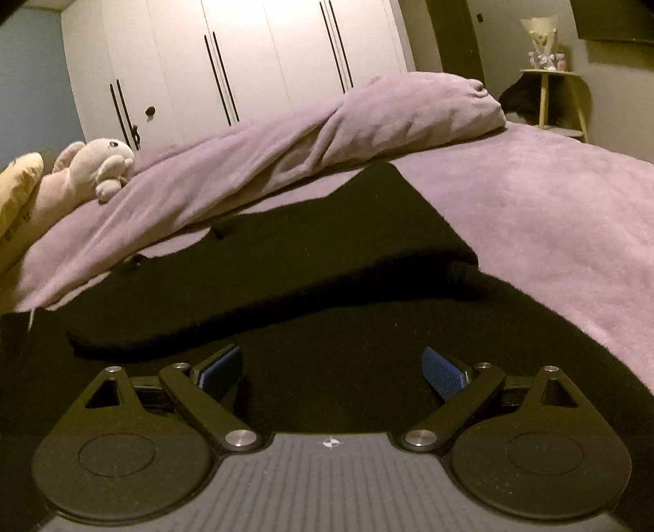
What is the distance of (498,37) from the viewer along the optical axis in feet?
5.625

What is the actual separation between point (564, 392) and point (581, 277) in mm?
133

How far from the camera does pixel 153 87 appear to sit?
5.067 feet

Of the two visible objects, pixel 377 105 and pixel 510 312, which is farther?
pixel 377 105

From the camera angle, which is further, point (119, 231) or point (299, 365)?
point (119, 231)

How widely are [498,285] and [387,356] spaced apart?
0.070 metres

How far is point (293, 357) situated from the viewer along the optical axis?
0.146 meters

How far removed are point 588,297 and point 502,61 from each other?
9.306 feet

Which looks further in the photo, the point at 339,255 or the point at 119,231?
the point at 119,231

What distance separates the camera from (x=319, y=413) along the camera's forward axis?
0.117 meters

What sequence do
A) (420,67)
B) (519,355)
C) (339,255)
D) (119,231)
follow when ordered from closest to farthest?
(519,355) → (339,255) → (119,231) → (420,67)

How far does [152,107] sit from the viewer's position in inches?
63.68

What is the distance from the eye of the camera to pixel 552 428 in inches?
1.94

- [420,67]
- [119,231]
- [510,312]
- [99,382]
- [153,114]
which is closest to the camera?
[99,382]

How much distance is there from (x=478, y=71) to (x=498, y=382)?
3.265m

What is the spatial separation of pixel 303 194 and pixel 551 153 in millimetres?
414

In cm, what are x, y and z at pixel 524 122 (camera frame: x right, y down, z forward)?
(128.6, -102.5, 154.8)

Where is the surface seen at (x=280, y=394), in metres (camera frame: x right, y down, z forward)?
(-0.024, 0.054, 0.130)

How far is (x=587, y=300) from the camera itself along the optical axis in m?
0.134

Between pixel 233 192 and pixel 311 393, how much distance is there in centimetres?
44.0

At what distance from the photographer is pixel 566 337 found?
0.105 meters

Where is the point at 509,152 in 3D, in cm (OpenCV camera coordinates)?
(28.3, -19.6, 39.8)

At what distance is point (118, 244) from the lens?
454 mm
